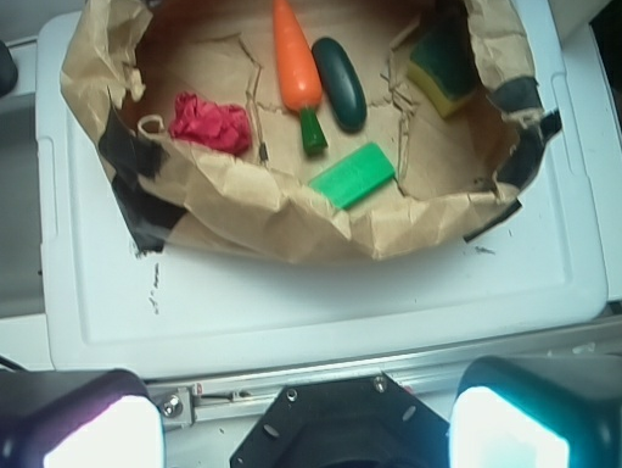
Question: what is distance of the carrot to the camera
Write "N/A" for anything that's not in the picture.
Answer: Close to 0.285 m.

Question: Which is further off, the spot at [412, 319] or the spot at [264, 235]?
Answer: The spot at [412, 319] lies farther out.

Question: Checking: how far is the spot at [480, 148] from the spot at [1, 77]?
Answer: Looks like 0.366 m.

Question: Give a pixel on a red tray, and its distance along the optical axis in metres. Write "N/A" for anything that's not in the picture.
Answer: N/A

